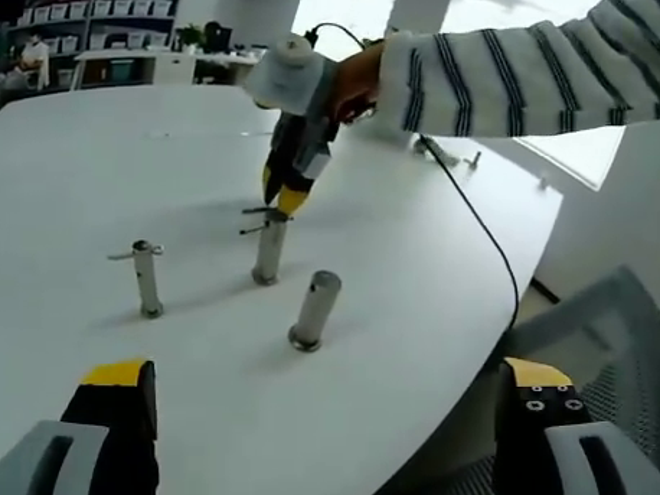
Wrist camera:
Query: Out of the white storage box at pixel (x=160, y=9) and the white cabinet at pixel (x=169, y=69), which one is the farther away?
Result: The white storage box
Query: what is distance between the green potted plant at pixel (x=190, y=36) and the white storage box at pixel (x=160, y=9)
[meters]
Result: ~2.019 m
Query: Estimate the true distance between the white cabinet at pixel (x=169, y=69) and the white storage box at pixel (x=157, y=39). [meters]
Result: ~2.398 m
